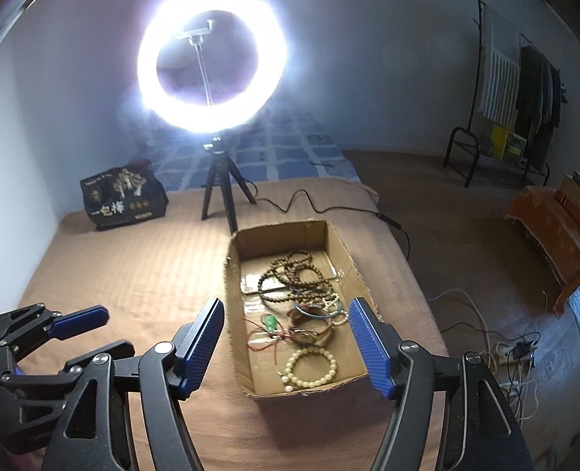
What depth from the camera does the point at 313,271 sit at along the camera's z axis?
0.381 metres

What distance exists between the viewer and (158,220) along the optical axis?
51.8 cm

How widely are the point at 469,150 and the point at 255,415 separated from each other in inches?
75.63

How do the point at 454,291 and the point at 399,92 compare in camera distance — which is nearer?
the point at 454,291

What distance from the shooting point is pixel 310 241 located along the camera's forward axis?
1.367 ft

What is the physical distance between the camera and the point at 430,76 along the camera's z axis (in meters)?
1.228

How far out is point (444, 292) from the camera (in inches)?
28.27

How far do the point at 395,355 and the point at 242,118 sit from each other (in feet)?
1.260

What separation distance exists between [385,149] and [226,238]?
5.499 ft

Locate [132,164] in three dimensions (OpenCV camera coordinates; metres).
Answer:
(-0.370, -0.169, 0.440)

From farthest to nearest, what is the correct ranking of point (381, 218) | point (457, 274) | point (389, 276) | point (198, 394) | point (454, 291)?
point (457, 274) > point (454, 291) > point (381, 218) > point (389, 276) > point (198, 394)

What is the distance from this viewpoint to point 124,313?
318 millimetres

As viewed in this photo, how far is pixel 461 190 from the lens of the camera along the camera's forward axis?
127.2cm

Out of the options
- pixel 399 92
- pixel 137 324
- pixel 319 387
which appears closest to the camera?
pixel 319 387

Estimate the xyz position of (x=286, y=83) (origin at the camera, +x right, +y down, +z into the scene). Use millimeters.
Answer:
(-17, -1027, 1336)

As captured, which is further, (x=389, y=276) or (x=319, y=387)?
(x=389, y=276)

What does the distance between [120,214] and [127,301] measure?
0.872 ft

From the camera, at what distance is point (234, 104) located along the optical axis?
0.332 m

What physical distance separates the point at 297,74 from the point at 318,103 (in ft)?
0.859

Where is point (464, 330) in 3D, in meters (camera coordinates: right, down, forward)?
(0.603, 0.322, 0.587)

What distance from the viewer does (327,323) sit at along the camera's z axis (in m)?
0.310

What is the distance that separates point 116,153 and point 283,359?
114.1cm

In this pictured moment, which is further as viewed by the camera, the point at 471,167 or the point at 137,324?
the point at 471,167
